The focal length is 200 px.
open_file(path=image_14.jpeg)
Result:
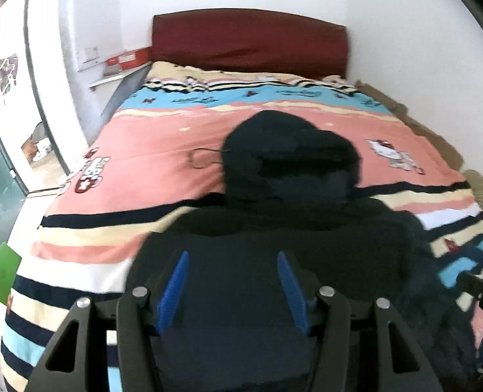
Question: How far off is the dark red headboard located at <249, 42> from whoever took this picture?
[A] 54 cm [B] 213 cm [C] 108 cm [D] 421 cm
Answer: [C] 108 cm

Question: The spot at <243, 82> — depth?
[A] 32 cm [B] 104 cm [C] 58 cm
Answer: [B] 104 cm

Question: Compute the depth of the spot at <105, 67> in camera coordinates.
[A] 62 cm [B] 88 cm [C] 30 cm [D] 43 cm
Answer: [B] 88 cm

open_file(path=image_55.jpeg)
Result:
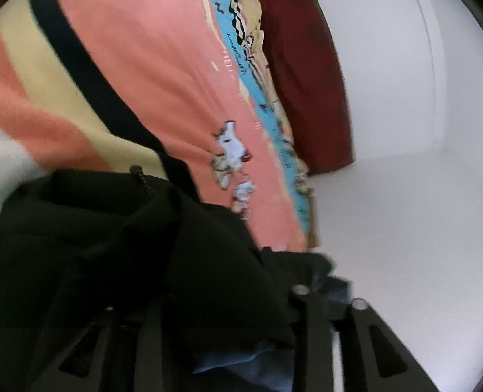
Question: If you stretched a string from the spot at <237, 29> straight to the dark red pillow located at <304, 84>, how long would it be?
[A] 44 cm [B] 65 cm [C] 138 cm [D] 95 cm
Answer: [B] 65 cm

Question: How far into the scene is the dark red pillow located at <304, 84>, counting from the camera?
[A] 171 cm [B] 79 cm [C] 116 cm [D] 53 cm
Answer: [C] 116 cm

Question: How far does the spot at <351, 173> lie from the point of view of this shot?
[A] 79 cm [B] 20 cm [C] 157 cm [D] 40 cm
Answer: [C] 157 cm

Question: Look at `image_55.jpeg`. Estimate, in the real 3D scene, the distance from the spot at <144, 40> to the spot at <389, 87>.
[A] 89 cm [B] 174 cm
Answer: [B] 174 cm

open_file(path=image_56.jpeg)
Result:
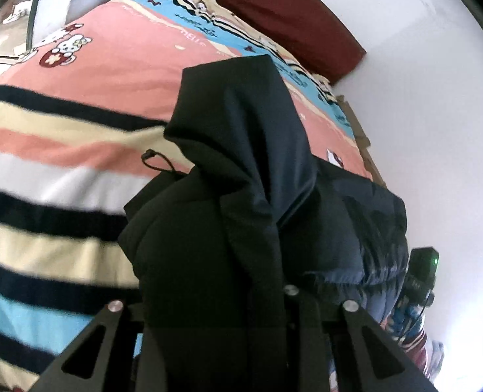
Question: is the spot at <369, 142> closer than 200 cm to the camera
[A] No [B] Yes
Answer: [B] Yes

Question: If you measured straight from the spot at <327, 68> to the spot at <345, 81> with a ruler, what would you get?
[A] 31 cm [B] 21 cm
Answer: [B] 21 cm

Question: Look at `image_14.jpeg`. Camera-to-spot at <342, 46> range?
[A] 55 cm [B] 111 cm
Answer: [B] 111 cm

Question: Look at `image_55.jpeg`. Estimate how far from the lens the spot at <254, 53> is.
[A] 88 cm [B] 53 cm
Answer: [A] 88 cm

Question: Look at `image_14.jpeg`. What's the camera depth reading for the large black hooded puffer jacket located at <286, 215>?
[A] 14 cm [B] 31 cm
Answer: [B] 31 cm

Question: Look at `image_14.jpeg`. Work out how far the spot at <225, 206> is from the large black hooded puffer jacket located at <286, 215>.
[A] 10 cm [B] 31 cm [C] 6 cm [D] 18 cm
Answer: [A] 10 cm

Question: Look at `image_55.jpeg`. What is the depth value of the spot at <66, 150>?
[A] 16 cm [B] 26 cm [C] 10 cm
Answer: [C] 10 cm

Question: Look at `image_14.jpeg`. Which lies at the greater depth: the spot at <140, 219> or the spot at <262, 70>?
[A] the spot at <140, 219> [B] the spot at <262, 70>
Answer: [B] the spot at <262, 70>

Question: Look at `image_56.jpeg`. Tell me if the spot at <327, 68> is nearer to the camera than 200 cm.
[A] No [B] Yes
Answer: [B] Yes

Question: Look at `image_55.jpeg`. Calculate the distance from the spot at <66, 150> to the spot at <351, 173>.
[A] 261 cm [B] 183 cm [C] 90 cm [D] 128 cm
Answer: [B] 183 cm

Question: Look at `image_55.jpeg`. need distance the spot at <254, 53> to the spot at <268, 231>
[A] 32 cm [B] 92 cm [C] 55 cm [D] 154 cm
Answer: [B] 92 cm

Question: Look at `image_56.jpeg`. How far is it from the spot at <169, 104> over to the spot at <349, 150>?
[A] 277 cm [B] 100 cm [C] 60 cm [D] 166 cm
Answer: [B] 100 cm

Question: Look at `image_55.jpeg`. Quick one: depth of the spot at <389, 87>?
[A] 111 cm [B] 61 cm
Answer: [A] 111 cm

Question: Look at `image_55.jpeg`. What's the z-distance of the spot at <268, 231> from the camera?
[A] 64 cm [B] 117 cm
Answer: [A] 64 cm

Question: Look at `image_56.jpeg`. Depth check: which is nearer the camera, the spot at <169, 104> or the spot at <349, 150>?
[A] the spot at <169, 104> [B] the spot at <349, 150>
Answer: [A] the spot at <169, 104>

